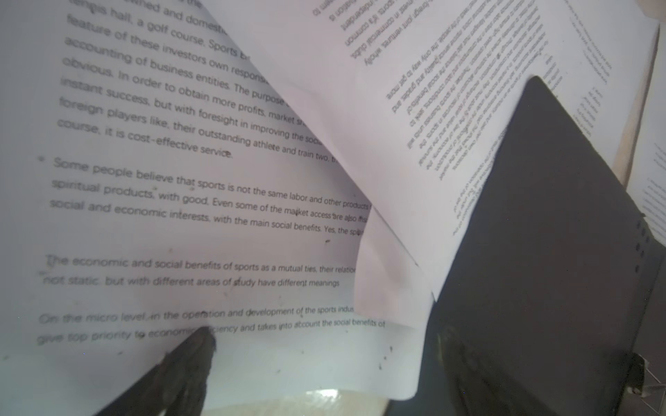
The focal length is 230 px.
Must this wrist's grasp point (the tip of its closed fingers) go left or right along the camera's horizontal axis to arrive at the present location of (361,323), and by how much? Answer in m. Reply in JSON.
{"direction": "right", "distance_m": 0.020}

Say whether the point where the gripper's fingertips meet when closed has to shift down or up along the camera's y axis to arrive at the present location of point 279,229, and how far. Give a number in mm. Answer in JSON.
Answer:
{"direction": "up", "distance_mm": 42}

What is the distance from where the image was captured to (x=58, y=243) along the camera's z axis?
3.08 inches

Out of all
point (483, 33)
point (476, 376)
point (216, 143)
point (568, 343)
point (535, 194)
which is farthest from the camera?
point (568, 343)

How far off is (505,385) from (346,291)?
0.066 metres

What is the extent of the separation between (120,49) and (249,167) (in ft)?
0.184

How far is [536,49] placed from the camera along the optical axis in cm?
15.6

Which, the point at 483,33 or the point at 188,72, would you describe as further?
the point at 483,33

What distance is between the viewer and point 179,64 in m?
0.087

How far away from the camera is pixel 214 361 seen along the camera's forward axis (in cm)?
9.8

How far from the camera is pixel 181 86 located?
0.288 ft

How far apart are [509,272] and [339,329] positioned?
0.125m

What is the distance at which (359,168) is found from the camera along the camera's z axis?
0.378 feet

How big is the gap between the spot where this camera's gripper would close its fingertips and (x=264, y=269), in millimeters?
37

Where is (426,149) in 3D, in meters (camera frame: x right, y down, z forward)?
(0.056, -0.030, 0.128)

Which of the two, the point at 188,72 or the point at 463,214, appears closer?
the point at 188,72

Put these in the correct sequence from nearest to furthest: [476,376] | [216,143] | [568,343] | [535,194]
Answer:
[476,376], [216,143], [535,194], [568,343]

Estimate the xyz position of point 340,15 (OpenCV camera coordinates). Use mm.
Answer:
(8, -83, 107)

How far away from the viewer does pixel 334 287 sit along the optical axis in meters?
0.115

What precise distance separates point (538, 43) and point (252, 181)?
206 mm

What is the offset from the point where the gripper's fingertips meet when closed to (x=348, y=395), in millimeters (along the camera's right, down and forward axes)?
(13, 40, 27)

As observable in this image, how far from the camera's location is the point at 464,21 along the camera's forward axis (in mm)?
133

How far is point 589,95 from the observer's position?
182 millimetres

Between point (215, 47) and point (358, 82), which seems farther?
point (358, 82)

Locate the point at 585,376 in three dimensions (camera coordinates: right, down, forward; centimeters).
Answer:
(22.5, 13.6, 20.1)

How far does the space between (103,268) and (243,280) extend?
4.8cm

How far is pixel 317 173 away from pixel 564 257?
20.7cm
